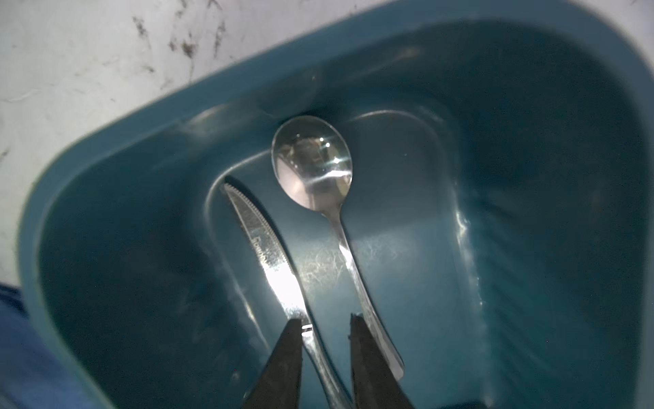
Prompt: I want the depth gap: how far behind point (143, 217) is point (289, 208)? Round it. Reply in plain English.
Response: 3 cm behind.

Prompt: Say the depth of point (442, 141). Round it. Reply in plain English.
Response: Around 10 cm.

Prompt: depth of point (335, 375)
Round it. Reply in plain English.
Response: Looks like 16 cm.

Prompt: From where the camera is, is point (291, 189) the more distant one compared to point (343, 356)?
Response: No.

